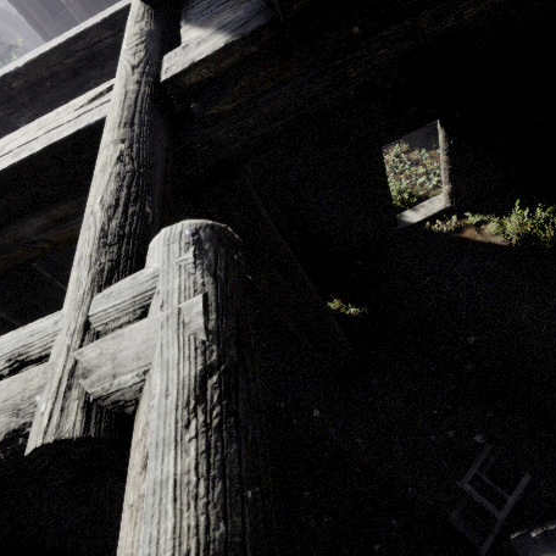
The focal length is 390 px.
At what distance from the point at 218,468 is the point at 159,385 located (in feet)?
0.98

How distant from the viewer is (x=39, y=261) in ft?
23.5

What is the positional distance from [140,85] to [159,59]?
57 centimetres

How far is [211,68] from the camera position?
98.1 inches

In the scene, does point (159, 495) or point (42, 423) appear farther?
point (42, 423)

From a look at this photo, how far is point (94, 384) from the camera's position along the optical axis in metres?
1.29

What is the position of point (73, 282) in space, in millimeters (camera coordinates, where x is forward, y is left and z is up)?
(1649, 825, -14)

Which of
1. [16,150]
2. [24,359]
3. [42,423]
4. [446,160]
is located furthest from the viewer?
[446,160]

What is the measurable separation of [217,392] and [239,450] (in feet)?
0.53

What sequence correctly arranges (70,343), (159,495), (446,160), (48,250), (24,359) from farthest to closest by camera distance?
(446,160)
(48,250)
(24,359)
(70,343)
(159,495)

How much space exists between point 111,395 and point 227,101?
212 centimetres

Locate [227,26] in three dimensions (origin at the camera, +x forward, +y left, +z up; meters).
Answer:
(2.54, 0.32, 1.67)

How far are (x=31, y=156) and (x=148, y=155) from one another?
3.80 ft

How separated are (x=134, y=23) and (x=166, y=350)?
3.42 metres

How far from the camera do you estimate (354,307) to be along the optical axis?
7.57m

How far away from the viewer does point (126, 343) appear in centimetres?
130

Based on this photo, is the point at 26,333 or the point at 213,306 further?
the point at 26,333

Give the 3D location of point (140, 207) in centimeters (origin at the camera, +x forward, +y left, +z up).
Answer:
(193, 66, 35)

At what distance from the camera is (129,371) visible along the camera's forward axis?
1255 millimetres

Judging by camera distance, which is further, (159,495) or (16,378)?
(16,378)

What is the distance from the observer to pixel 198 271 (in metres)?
1.38

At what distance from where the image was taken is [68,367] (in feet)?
4.43

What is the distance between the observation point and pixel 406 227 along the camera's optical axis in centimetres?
800
